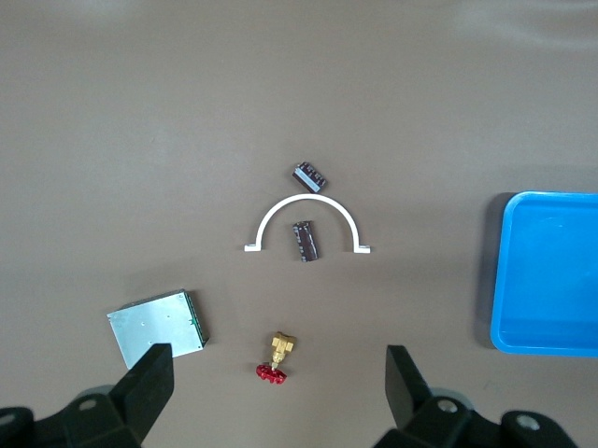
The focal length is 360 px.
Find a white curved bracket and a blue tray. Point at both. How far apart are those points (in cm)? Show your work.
White curved bracket: pixel (249, 247), depth ≈ 57.0 cm
Blue tray: pixel (545, 313), depth ≈ 60.4 cm
Offset in the image plane ≈ 50.4 cm
Depth offset = 60.4 − 57.0 = 3.4 cm
Distance = √(offset in the image plane² + depth offset²) = √(50.4² + 3.4²) = 50.5 cm
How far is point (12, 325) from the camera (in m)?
0.612
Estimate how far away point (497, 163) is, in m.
0.577
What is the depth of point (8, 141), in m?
0.576
